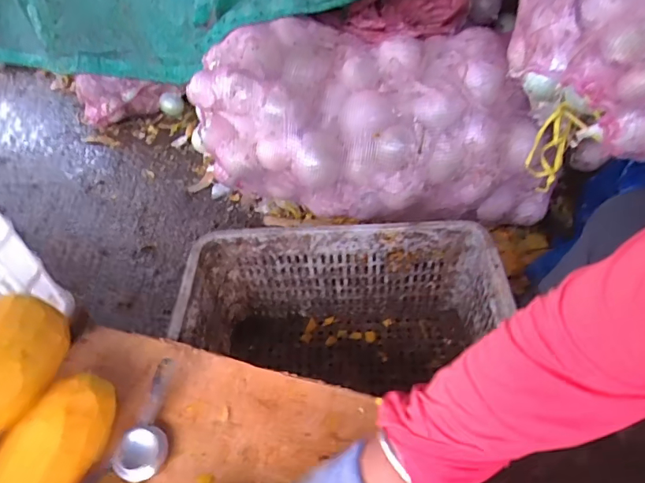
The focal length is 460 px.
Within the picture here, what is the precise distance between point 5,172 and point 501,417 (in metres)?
1.66

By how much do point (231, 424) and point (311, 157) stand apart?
499 mm

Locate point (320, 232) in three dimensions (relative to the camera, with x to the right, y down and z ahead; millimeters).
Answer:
(-4, -16, 826)

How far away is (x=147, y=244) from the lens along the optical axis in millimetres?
1211

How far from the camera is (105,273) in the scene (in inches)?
45.52

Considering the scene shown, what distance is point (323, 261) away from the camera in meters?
0.88

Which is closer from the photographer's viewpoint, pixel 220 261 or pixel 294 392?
pixel 294 392

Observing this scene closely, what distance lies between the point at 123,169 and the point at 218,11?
58.5 centimetres

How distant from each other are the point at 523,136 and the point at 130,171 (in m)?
1.14

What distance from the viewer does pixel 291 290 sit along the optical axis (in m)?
0.94

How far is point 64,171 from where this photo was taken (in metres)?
1.46

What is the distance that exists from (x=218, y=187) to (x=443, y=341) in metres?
0.75

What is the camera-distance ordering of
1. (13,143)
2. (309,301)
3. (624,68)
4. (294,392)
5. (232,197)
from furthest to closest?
1. (13,143)
2. (232,197)
3. (309,301)
4. (624,68)
5. (294,392)

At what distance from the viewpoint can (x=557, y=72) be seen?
731 mm

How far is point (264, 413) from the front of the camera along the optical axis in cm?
58.8

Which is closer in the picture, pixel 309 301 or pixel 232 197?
pixel 309 301

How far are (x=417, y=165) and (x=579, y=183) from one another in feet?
1.90

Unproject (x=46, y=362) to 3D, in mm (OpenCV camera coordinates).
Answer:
(-308, 136, 511)

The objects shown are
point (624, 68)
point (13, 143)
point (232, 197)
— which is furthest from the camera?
point (13, 143)

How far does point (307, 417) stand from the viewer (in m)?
0.57

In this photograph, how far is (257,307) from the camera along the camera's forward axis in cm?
99.1

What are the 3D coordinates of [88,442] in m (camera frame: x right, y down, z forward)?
(-0.263, 0.226, 0.513)

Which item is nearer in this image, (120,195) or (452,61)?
(452,61)
